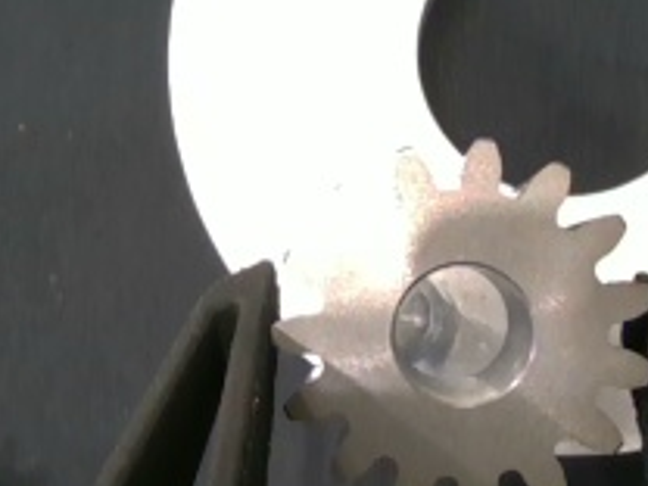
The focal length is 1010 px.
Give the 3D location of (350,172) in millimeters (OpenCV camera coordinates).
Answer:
(5, -12, 178)

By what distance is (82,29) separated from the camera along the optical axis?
0.19 meters

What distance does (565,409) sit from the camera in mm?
105

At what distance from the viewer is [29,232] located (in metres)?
0.19

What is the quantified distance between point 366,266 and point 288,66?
8.3 cm

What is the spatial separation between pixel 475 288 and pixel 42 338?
0.10 meters

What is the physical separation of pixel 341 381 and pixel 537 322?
0.071ft

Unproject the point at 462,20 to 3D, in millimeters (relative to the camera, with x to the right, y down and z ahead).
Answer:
(25, -40, 185)

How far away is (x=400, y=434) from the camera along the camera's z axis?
10.5cm

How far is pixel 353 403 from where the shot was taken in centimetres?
10.5

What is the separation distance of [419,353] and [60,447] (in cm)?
9.8

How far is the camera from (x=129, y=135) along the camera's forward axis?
0.625ft

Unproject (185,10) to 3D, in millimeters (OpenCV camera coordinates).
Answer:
(-24, -41, 184)

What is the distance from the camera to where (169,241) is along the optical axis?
18.7 cm

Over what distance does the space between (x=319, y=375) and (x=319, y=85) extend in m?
0.08

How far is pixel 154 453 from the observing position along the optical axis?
0.09 meters

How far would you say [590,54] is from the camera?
0.598 feet
